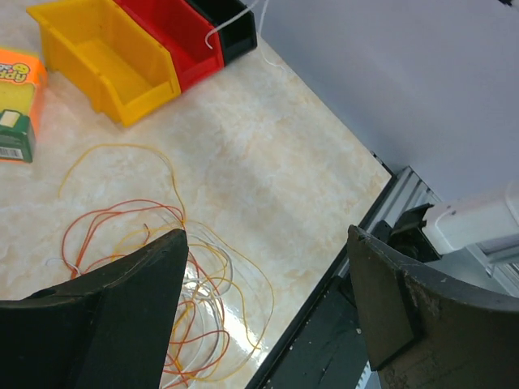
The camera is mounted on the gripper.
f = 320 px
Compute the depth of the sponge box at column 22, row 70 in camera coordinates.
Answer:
376 mm
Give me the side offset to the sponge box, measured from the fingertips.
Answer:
left by 294 mm
